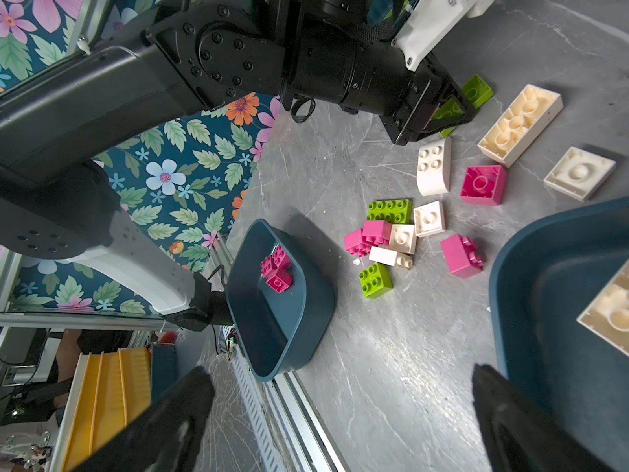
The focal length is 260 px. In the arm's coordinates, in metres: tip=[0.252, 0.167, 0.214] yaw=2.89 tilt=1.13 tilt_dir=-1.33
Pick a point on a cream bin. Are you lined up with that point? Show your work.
Cream bin: pixel (556, 286)
Going straight down, the gripper lands at: (504, 369)
Offset right in the image: about 0.054 m
Offset up in the image: about 0.055 m
Image right, in the arm's axes = (cos(yaw), sin(yaw)) = (cos(2.89), sin(2.89)) = (-0.969, 0.249)
Image up, in the arm's axes = (-sin(yaw), cos(yaw)) = (-0.249, -0.969)
Move = offset right * image right + offset up * image up = 0.054 * (-0.969, 0.249) + 0.055 * (-0.249, -0.969) = (-0.066, -0.040) m
Target = tip + move = (0.252, 0.167) + (-0.066, -0.040) = (0.186, 0.127) m
Distance to move = sqrt((-0.066)^2 + (-0.040)^2) = 0.077 m
Lined up (within 0.02 m)? 0.077 >= 0.02, so no
